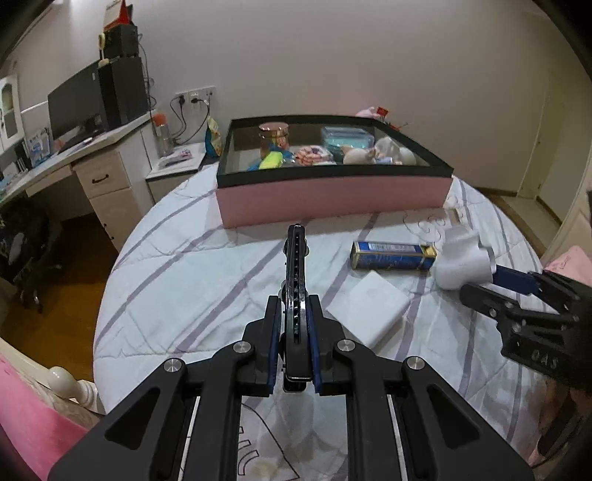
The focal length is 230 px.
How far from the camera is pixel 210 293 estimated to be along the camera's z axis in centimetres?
16.1

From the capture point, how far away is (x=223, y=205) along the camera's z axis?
0.664ft

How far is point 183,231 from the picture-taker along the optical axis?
0.212m

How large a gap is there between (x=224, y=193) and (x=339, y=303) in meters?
0.135

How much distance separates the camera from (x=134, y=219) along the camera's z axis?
0.914m

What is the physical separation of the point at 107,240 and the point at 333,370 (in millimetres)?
1748

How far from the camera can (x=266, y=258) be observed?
0.189 metres

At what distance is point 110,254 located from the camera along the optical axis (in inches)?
44.65

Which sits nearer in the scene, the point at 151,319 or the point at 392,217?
the point at 151,319

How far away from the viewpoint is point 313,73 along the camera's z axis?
40.13 inches

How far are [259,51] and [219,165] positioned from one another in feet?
3.893

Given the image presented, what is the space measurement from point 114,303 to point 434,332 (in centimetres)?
25.7

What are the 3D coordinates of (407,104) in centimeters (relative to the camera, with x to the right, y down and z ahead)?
(78.6, -93.0, 117.4)

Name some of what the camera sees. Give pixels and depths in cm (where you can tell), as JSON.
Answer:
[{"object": "rectangular tin", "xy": [392, 255], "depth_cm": 17.2}, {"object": "desk", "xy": [74, 162]}, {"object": "round table", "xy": [184, 281], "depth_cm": 16.8}, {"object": "long hair clip", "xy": [296, 266], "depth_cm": 12.0}, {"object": "charger block", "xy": [366, 310], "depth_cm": 13.1}, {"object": "storage box", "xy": [333, 195], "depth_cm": 21.7}]

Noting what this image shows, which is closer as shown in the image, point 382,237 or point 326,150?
point 382,237

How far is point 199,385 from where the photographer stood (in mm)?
62

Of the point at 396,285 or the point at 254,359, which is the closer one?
the point at 254,359

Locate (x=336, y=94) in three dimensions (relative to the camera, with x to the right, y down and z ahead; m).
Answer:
(0.271, -0.880, 1.117)
